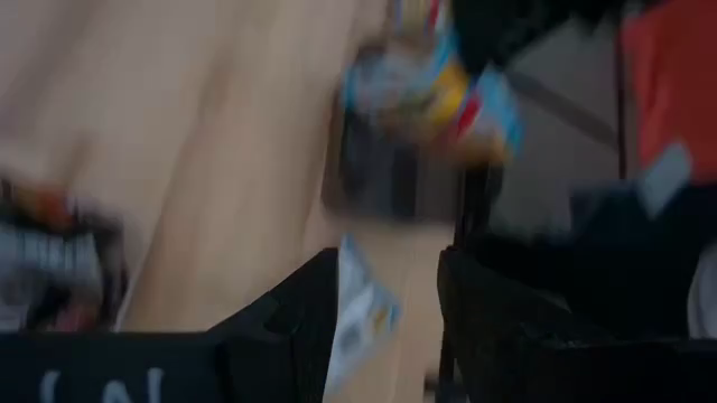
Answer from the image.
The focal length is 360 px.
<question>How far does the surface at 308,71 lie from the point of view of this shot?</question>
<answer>0.435 metres</answer>
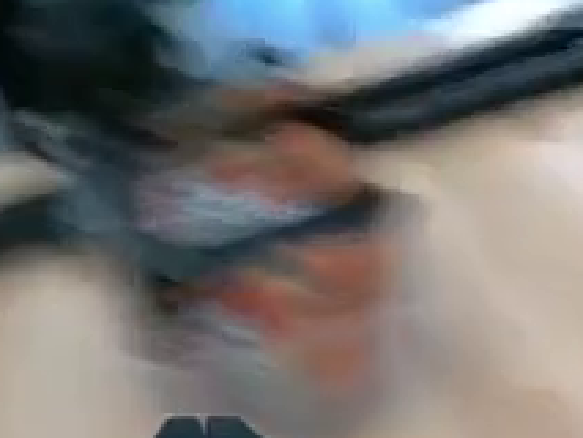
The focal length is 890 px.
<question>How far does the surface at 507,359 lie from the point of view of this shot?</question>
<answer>0.460 metres</answer>
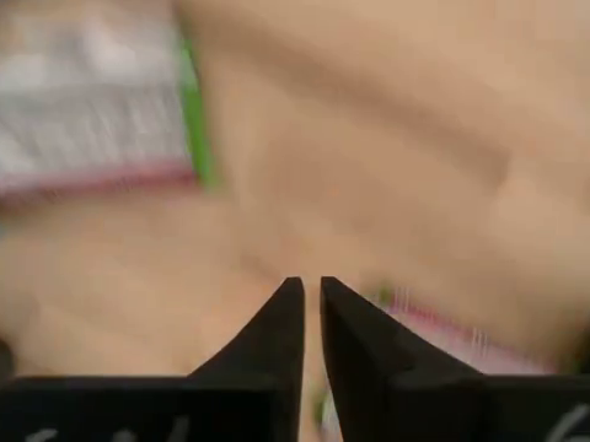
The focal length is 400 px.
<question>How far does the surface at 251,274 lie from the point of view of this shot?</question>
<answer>0.270 metres</answer>
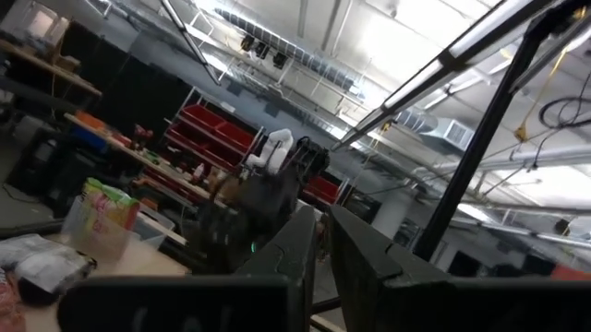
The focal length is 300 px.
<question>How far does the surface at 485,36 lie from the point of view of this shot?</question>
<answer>1.614 metres</answer>
